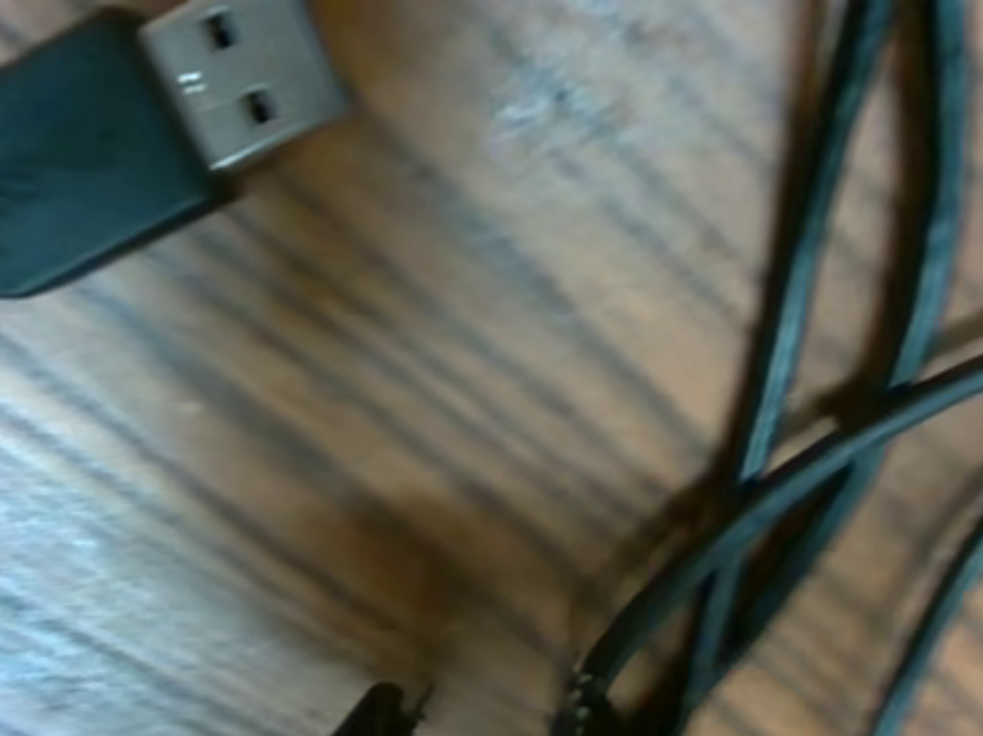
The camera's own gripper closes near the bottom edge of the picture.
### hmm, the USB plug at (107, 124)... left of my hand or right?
left

